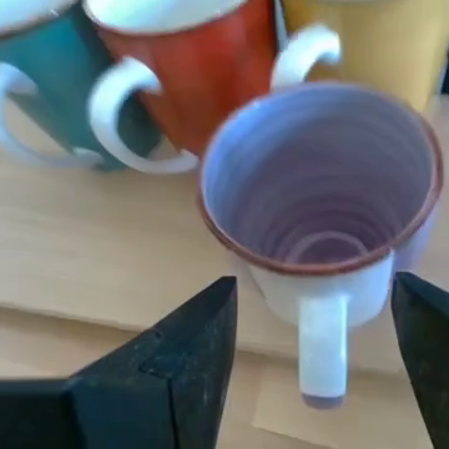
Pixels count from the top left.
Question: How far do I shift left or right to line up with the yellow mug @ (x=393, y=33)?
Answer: right 4.2cm

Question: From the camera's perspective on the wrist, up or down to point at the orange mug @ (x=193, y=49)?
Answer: up

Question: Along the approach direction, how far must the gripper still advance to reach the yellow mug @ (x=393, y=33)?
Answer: 10.7cm

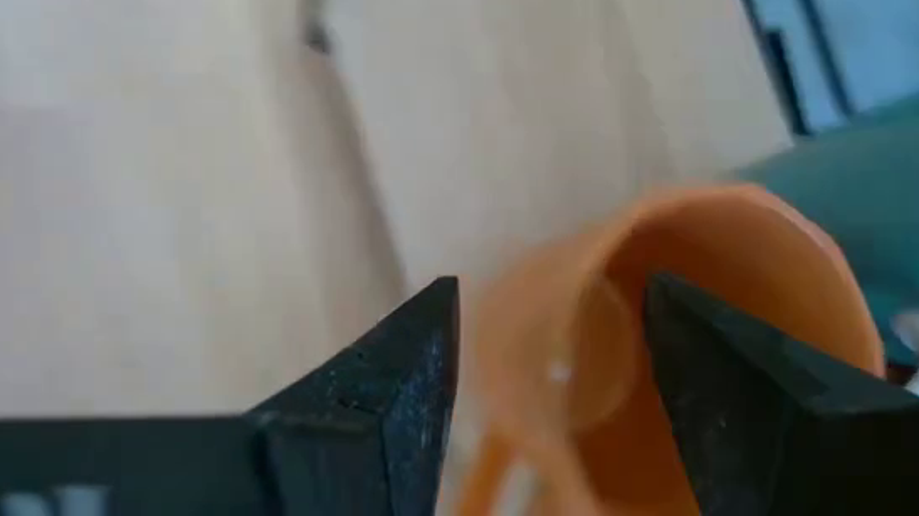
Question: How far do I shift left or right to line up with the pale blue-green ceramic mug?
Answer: right 9.5cm

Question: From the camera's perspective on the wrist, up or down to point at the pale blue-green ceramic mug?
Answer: up

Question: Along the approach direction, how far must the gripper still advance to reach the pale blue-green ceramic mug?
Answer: 3.6cm

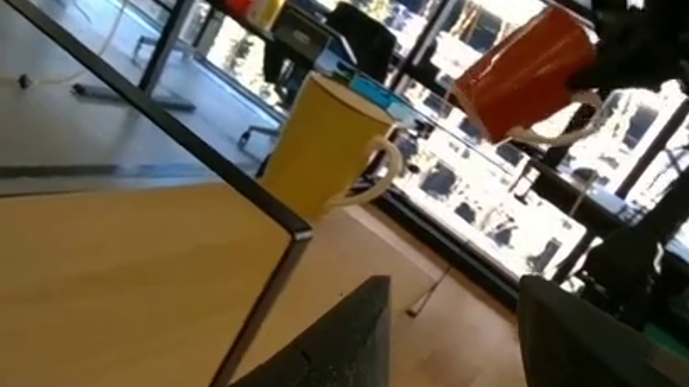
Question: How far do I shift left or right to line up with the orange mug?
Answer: right 9.1cm

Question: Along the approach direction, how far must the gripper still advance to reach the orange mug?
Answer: 42.1cm

